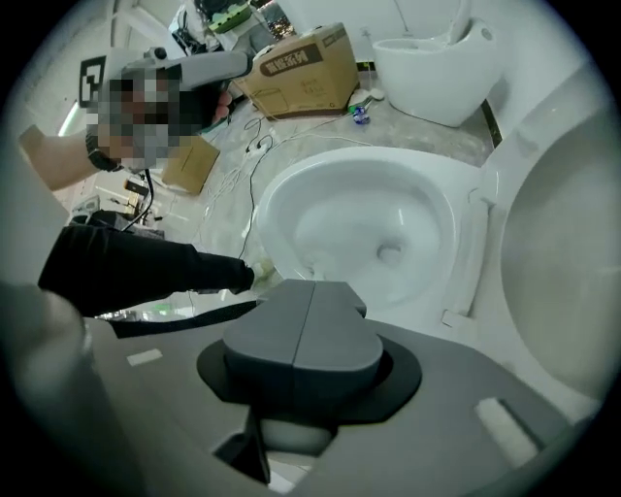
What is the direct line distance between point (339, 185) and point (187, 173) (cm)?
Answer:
154.2
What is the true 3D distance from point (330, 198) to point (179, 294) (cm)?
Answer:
191.8
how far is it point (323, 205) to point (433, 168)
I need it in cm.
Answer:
27.3
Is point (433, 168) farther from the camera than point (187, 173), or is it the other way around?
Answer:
point (187, 173)
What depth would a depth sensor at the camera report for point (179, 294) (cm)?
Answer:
127.5
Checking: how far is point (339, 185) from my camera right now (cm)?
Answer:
35.5
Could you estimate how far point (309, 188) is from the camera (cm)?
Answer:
35.8
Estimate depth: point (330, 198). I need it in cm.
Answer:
38.5
